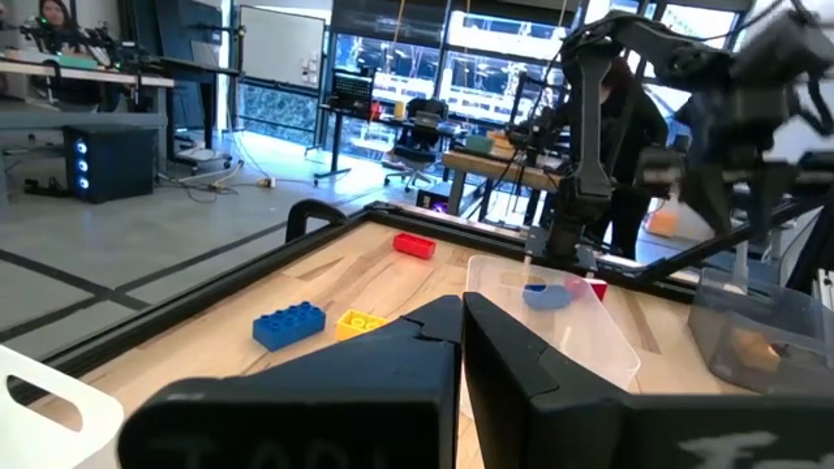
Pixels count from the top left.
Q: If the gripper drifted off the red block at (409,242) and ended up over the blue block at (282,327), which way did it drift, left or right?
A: Left.
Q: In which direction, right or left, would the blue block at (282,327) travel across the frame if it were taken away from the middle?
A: Left.
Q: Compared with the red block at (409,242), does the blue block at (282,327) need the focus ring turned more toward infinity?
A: No.
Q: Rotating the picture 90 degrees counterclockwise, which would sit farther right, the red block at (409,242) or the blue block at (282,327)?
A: The blue block.
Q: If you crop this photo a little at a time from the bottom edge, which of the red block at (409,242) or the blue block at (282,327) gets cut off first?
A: The blue block.
